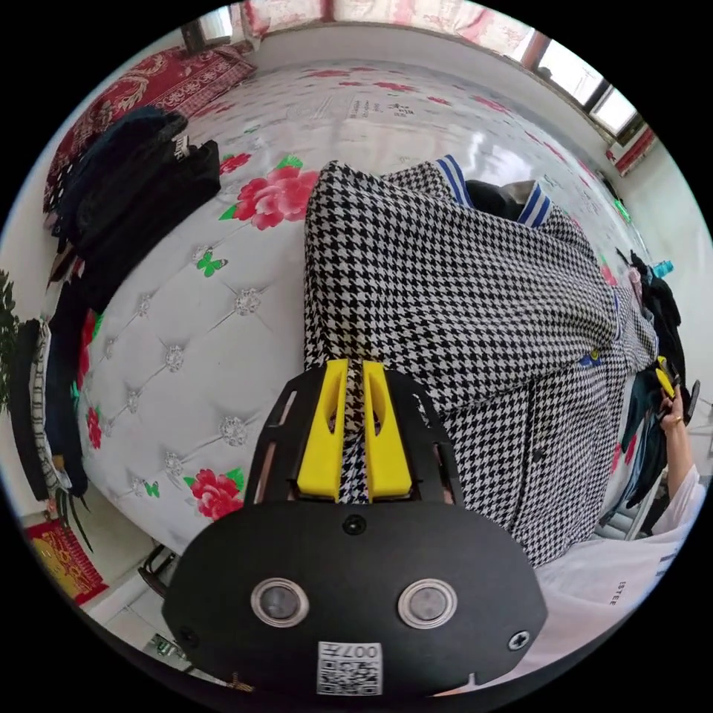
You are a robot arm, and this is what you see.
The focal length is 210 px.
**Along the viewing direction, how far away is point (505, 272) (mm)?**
~175 mm

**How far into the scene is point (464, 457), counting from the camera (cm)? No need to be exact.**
~17 cm

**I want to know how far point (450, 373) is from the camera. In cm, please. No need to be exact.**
~16 cm

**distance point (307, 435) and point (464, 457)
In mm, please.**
~162 mm

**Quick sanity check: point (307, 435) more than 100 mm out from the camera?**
nope

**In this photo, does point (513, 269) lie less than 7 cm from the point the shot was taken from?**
nope

